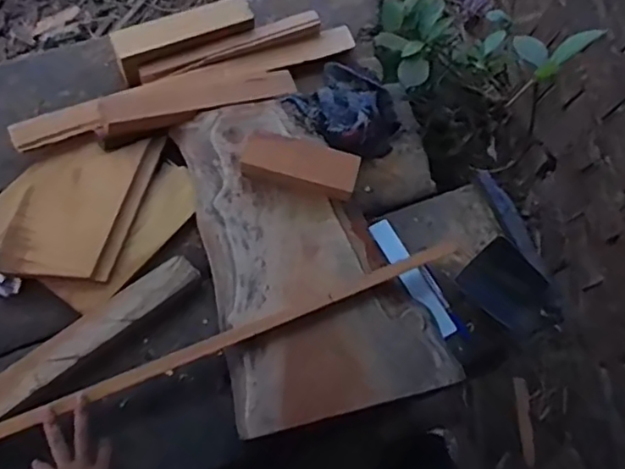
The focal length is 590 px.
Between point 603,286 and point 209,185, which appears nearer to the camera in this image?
point 209,185

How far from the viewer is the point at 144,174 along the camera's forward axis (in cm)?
81.4

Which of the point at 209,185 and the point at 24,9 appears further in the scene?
the point at 24,9

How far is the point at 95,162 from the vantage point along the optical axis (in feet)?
2.595

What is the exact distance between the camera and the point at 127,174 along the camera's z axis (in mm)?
800

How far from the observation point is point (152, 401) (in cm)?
75.2

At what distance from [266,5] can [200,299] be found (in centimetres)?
50.5

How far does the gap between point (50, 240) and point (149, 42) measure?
0.318 meters

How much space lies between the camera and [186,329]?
791 mm

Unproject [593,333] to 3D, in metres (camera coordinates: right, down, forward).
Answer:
(0.669, 0.235, 1.399)

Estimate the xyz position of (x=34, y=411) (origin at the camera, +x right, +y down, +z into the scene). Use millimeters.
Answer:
(-324, 207, 684)

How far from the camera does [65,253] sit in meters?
0.758

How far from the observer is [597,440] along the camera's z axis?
1.396 meters

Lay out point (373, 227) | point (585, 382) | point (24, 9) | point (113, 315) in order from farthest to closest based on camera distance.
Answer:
1. point (24, 9)
2. point (585, 382)
3. point (373, 227)
4. point (113, 315)

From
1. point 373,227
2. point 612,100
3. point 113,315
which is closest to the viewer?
point 113,315

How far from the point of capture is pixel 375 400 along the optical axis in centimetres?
75.5

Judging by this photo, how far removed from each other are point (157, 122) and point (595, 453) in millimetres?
1254

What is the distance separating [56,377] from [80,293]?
118 mm

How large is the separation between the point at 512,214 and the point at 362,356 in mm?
320

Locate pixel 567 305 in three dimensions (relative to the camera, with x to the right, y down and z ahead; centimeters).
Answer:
(63.9, 17.7, 147.0)

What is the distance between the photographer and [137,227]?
81.6 cm

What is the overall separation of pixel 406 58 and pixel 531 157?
1.805ft

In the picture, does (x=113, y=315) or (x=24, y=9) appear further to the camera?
(x=24, y=9)
